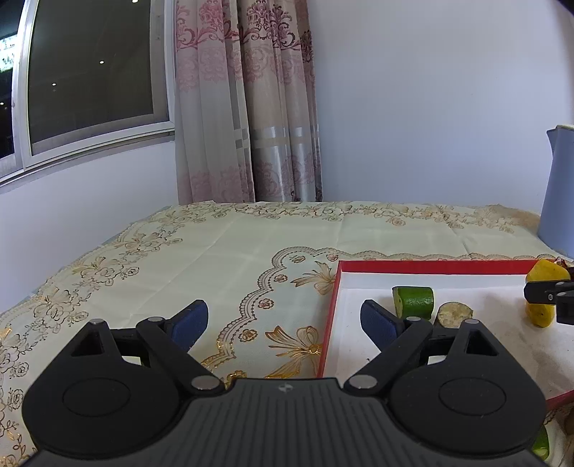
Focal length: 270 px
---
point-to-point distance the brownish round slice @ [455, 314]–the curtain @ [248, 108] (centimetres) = 85.9
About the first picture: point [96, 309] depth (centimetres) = 28.1
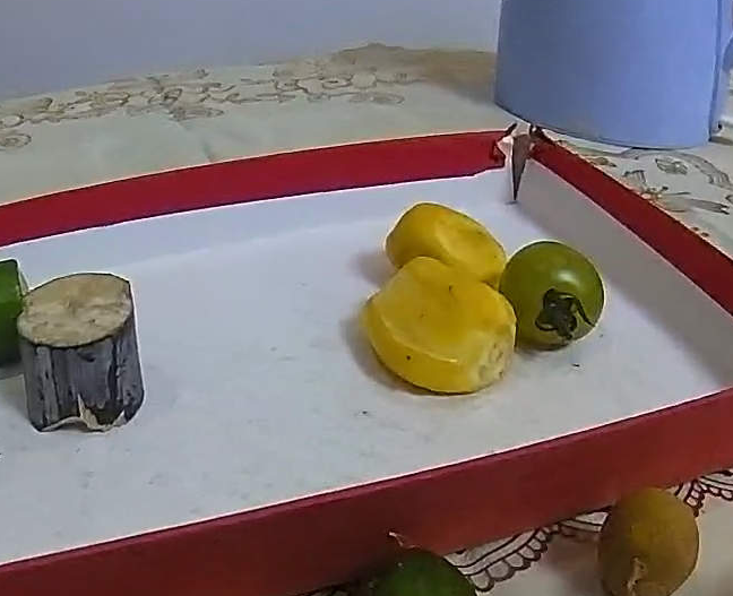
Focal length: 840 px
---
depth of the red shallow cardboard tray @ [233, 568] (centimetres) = 16.4
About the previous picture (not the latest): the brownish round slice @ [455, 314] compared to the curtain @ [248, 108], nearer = brownish round slice
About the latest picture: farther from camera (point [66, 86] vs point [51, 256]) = point [66, 86]
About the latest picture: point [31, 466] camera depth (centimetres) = 21.5
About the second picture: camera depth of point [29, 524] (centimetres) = 19.6
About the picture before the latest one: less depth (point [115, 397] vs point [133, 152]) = point [115, 397]
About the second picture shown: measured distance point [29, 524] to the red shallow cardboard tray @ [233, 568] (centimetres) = 6.6
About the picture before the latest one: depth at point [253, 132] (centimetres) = 86.1
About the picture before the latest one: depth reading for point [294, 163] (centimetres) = 106.6
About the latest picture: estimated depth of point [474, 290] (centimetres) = 25.5
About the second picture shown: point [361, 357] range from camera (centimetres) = 26.9
